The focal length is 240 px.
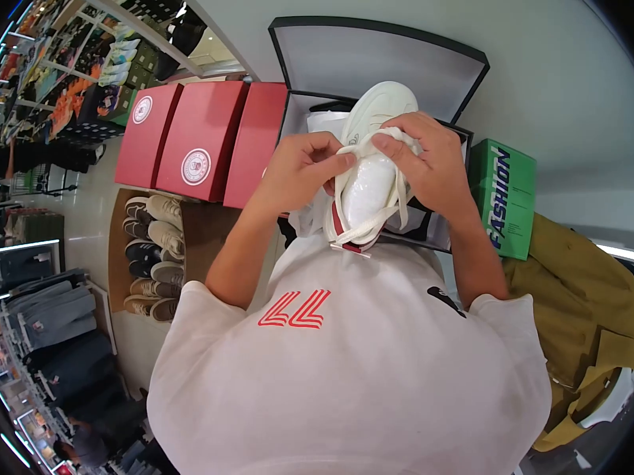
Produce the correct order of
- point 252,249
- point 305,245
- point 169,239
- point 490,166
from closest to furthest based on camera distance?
1. point 252,249
2. point 305,245
3. point 490,166
4. point 169,239

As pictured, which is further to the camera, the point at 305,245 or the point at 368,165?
the point at 305,245

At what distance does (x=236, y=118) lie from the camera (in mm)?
529

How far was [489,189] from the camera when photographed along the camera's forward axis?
545mm

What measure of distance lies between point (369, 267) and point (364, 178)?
0.112 meters

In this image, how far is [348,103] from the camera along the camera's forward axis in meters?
0.362

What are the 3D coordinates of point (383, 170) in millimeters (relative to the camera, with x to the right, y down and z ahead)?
(77, -77, 266)

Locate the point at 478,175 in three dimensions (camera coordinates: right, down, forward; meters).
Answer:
(0.482, -0.184, 0.593)

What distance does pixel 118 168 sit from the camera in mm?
578

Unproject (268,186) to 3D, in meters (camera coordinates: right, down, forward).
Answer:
(-0.055, -0.058, 0.271)

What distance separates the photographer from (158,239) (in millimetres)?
898

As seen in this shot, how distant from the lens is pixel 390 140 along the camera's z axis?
0.750 feet

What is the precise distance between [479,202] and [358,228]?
539 mm

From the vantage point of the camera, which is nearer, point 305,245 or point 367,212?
point 367,212

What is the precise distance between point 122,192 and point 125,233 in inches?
8.38

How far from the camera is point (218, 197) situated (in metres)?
0.587

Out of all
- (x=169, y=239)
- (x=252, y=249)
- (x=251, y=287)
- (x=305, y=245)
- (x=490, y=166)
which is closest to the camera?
(x=252, y=249)

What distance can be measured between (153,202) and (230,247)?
0.858m

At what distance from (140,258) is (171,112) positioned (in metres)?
0.848

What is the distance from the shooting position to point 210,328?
28.5 centimetres

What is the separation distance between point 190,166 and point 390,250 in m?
0.527

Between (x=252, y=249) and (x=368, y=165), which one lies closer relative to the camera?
(x=368, y=165)

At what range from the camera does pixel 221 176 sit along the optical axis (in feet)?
1.840
